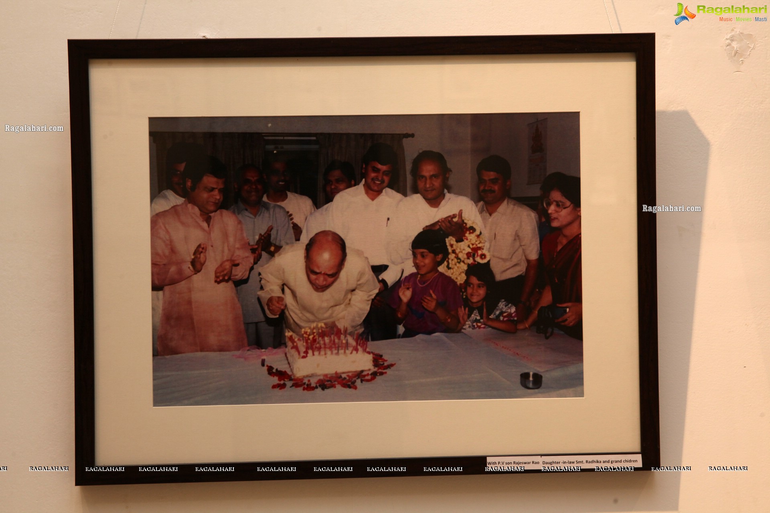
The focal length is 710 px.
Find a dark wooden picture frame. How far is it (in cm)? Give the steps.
Pixel: (346, 47)
Edge pixels: (78, 278), (651, 177)
Span in pixels = sqrt((651 - 78)^2 + (278 - 177)^2) = 582 px
Actual span: about 61.1 cm
Depth = focal length * actual span / span in pixels = 710 * 61.1 / 582 = 74.5 cm
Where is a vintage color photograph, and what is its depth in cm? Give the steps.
Pixel: (365, 257)
Edge pixels: (153, 263), (578, 254)
Span in pixels = sqrt((578 - 153)^2 + (263 - 254)^2) = 425 px
Actual span: about 45.1 cm
Depth = focal length * actual span / span in pixels = 710 * 45.1 / 425 = 75.3 cm
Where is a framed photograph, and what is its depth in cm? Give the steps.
Pixel: (365, 255)
Edge pixels: (78, 265), (651, 251)
Span in pixels = sqrt((651 - 78)^2 + (265 - 251)^2) = 573 px
Actual span: about 60.7 cm
Depth = focal length * actual span / span in pixels = 710 * 60.7 / 573 = 75.2 cm
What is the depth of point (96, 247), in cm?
74.4
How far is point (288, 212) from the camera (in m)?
0.75
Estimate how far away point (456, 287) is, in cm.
75.8
